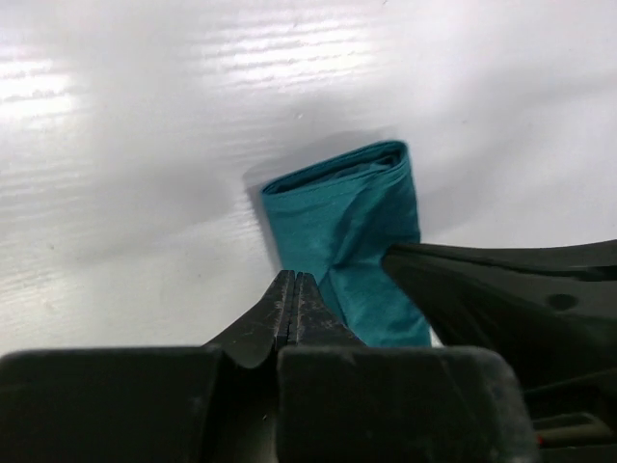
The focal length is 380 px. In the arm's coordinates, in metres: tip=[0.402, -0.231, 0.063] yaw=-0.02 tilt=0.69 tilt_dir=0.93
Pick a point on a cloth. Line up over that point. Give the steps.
Cloth: at (337, 211)
Where the gripper would land: (257, 238)
Offset right in the picture ≈ 0.037 m
Offset up in the picture ≈ 0.014 m
Picture right, in the arm's axes = (cos(yaw), sin(yaw)) = (cos(-0.02), sin(-0.02)) = (1.000, -0.020)
Picture up, in the arm's axes = (-sin(yaw), cos(yaw)) = (0.020, 1.000)
Move = offset right × picture right + offset up × picture up = 0.037 × (1.000, -0.020) + 0.014 × (0.020, 1.000) = (0.037, 0.013) m
Goal = tip + move = (0.402, -0.231) + (0.037, 0.013) = (0.439, -0.218) m
Distance to move = √(0.037² + 0.013²) = 0.039 m
Lined up before the move (within 0.02 m)? 0.039 ≥ 0.02, so no
